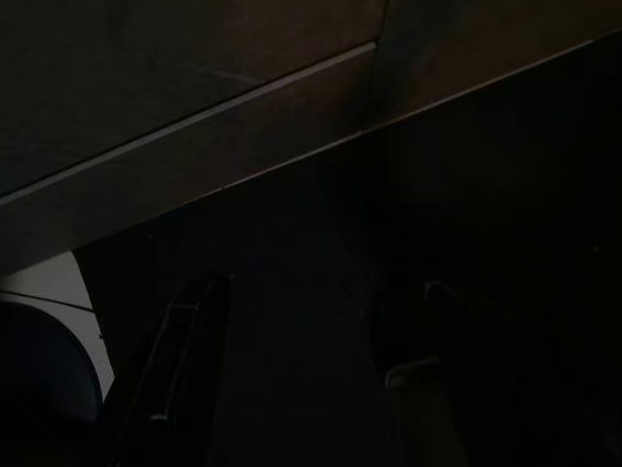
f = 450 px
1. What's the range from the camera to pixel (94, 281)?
68.4 centimetres
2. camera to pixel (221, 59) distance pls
27.6 centimetres
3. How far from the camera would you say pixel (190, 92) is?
30.1 centimetres
